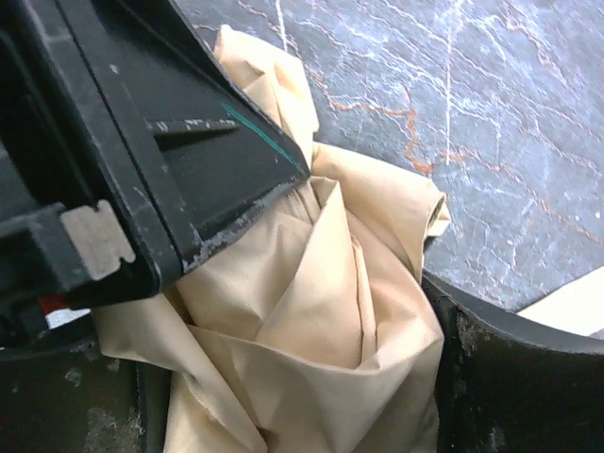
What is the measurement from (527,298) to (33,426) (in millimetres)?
205

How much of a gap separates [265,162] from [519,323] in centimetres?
7.6

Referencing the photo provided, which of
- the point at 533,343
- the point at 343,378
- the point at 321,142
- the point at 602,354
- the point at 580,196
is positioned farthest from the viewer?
the point at 580,196

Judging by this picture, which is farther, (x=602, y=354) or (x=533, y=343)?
(x=533, y=343)

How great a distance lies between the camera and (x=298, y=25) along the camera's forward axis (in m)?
0.16

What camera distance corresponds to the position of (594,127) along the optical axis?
18.8 centimetres

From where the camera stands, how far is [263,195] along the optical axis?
0.324 feet

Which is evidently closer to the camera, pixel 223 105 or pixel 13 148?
pixel 13 148

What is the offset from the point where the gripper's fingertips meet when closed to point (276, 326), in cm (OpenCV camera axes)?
(-0.4, 1.0, -4.6)

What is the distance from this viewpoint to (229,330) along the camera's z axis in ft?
0.34

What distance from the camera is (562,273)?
191 millimetres

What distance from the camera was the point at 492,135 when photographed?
0.18 m

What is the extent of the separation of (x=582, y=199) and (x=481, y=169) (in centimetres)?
6.1

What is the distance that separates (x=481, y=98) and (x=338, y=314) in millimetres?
135

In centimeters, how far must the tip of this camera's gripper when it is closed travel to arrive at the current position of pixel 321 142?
5.9

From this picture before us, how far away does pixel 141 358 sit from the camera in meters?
0.09

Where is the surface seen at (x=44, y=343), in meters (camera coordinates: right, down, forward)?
(-0.053, 0.024, 0.075)

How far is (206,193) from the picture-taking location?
81 mm

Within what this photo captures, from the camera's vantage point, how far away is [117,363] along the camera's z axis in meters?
0.09

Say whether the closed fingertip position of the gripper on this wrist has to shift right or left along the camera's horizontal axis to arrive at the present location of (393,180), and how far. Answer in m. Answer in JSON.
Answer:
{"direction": "right", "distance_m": 0.035}

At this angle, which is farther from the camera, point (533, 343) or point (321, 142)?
point (321, 142)

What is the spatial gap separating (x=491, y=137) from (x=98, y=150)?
0.18 metres

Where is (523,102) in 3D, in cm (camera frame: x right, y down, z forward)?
(11.0, -6.2, 18.0)

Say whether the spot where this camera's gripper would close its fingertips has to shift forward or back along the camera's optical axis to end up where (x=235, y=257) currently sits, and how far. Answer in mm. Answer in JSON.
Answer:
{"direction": "back", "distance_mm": 43}

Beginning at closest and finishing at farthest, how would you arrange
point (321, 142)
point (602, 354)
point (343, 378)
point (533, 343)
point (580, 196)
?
point (602, 354) < point (533, 343) < point (343, 378) < point (321, 142) < point (580, 196)

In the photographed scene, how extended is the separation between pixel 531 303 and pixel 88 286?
202 mm

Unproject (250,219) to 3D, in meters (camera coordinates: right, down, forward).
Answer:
(-0.011, -0.002, 0.082)
